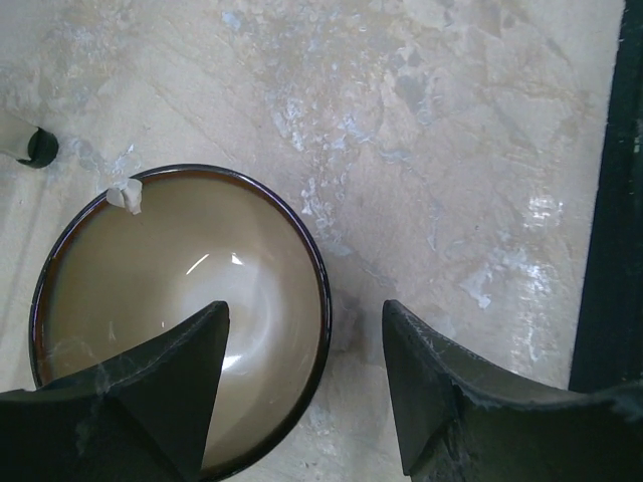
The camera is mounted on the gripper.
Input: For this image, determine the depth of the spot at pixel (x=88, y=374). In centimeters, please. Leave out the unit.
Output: 8.0
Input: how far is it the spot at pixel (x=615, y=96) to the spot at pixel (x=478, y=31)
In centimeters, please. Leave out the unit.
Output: 7.5
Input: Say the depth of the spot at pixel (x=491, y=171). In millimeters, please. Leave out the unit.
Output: 191
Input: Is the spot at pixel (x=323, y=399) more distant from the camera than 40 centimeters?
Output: No.
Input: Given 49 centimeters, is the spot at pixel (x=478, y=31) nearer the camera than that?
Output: Yes.
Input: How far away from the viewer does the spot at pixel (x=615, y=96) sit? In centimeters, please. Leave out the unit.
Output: 19.0
